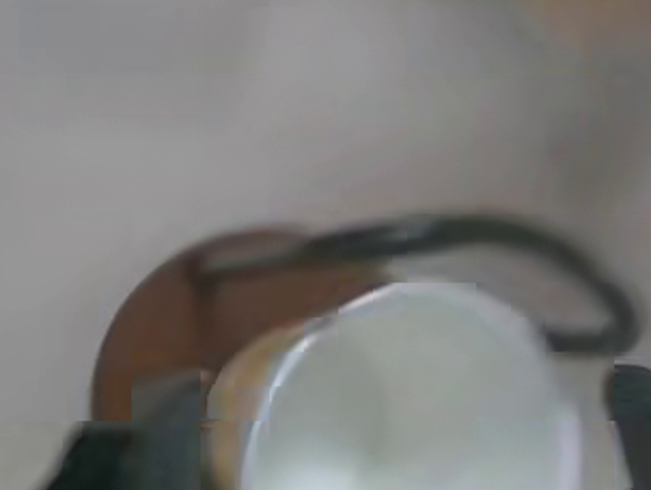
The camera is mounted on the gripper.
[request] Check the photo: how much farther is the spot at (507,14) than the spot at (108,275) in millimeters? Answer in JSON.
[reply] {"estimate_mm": 56}
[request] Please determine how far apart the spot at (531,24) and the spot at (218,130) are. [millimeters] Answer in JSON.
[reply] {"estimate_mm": 120}
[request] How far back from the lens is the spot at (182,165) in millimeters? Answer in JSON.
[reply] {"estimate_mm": 255}
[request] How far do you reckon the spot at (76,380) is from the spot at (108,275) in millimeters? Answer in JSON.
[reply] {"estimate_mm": 31}
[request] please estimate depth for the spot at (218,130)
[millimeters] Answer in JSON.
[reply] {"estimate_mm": 260}
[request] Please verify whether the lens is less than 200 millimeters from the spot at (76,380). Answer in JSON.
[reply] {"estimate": false}
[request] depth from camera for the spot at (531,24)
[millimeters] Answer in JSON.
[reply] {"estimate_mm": 304}
